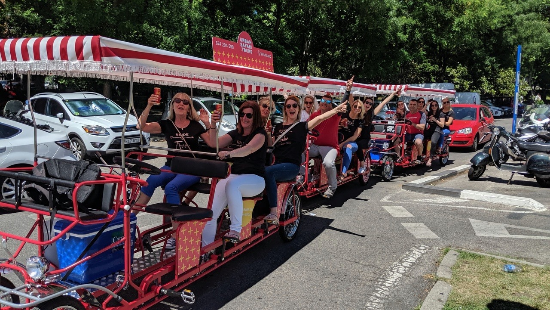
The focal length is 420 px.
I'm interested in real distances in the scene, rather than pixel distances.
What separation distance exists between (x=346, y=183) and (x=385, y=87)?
8.59 feet

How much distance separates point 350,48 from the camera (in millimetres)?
22625

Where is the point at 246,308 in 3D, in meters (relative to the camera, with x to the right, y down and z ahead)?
(-0.27, 1.49, 4.13)

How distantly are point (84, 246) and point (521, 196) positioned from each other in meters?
8.46

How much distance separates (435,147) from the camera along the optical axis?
11.8 meters

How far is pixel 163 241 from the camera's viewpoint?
16.3 feet

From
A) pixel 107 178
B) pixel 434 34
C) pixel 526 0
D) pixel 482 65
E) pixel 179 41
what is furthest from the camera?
pixel 526 0

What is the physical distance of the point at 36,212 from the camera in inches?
132

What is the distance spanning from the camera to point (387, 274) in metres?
5.00

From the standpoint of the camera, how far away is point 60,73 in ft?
12.4

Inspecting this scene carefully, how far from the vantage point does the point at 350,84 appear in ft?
22.2

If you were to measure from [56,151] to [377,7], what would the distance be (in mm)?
16604

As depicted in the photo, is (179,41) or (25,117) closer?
(25,117)

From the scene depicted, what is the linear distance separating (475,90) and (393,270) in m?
33.7

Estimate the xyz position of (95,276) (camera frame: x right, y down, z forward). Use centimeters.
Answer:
(-152, 102, 359)

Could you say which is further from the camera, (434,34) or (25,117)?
(434,34)

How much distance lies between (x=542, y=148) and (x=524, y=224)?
340 cm

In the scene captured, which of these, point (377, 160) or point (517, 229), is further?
point (377, 160)

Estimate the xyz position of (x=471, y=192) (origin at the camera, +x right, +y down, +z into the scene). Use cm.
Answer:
(404, 76, 872)

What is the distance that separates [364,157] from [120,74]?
6307 mm

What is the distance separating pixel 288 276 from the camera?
4910 mm

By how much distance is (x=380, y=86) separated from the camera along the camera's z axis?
1064cm

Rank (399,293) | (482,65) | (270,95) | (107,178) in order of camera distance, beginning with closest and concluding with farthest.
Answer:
(107,178)
(399,293)
(270,95)
(482,65)
